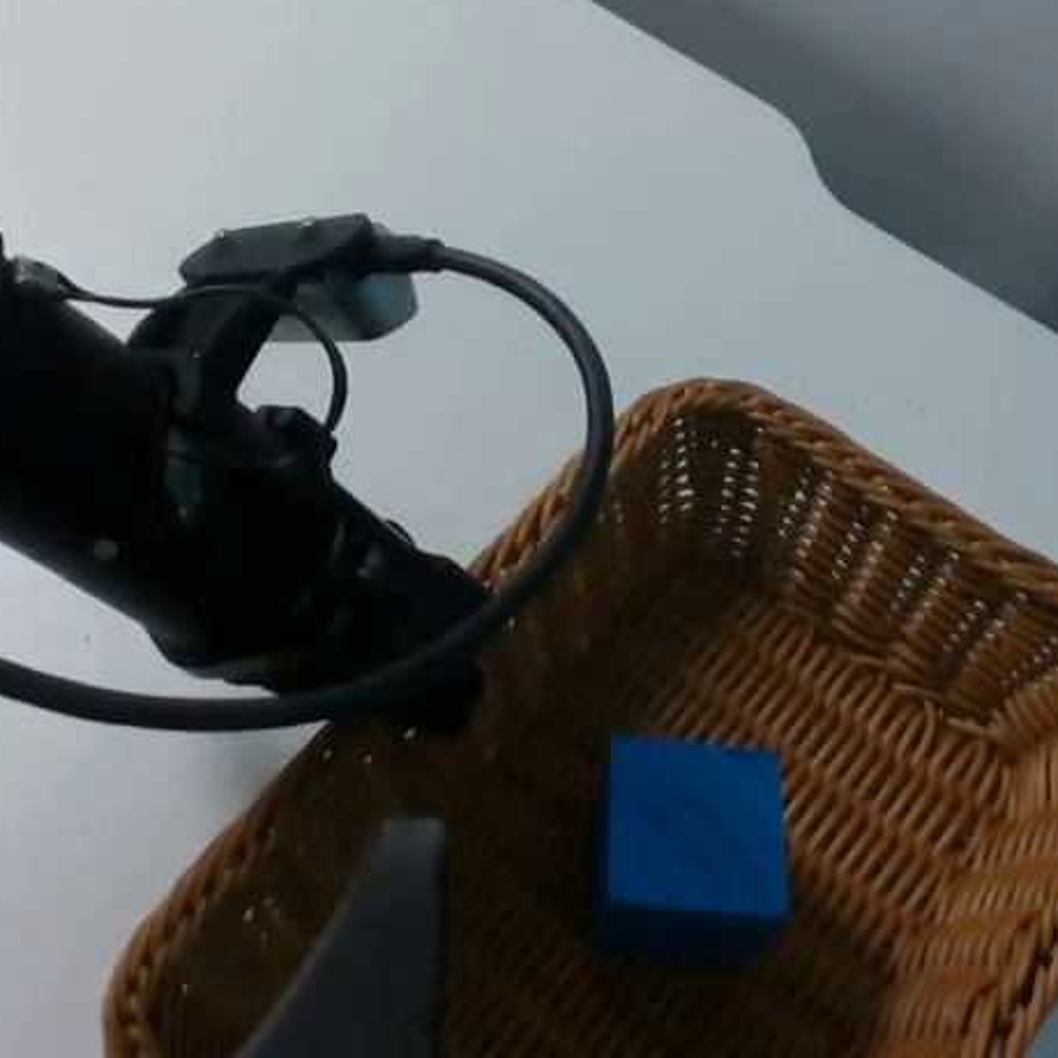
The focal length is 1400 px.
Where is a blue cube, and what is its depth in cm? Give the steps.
Location: (690, 821)
Edges: (688, 959), (698, 745)
Size in the image = sqrt((698 - 688)**2 + (959 - 745)**2) = 214 px
Real size ~ 6.4 cm
Distance from the camera = focal length * real size / size in the image = 1400 * 6.4 / 214 = 41.9 cm
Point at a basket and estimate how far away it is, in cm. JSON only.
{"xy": [766, 591], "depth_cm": 49.0}
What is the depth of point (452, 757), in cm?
43.7
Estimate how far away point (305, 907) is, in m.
0.407
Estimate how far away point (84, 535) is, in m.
0.316
